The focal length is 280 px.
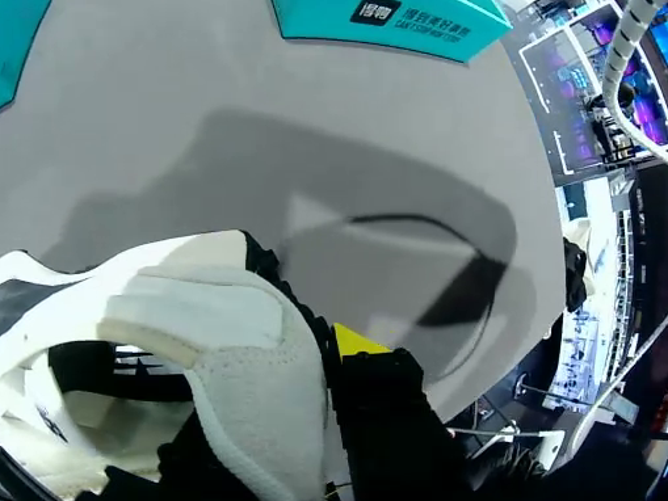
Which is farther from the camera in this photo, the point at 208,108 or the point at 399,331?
the point at 399,331

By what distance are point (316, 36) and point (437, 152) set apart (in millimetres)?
237

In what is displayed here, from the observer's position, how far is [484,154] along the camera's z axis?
41.0 cm

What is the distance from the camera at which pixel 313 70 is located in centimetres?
29.7

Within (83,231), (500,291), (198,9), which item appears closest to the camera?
(83,231)

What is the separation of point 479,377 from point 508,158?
404 millimetres

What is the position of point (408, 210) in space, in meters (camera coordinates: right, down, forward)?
(0.095, -0.049, 0.341)

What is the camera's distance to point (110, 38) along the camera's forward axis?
0.191 m

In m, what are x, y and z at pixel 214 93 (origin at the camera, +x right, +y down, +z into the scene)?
(-0.131, -0.173, 0.253)

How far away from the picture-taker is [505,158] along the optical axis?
438 mm

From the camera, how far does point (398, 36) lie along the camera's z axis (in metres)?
0.316

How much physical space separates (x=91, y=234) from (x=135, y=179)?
7.7 cm

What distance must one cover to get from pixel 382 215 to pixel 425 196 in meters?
0.077

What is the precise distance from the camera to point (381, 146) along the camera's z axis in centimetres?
32.9

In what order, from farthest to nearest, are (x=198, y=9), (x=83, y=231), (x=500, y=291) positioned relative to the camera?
1. (x=500, y=291)
2. (x=198, y=9)
3. (x=83, y=231)

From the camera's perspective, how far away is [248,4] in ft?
0.860

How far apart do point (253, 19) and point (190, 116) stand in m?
0.176

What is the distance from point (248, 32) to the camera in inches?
10.43

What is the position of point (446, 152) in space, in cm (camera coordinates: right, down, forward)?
(17.1, -14.1, 37.3)

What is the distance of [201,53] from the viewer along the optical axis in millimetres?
244

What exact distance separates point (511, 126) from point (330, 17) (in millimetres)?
432

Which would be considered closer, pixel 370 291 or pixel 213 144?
pixel 213 144
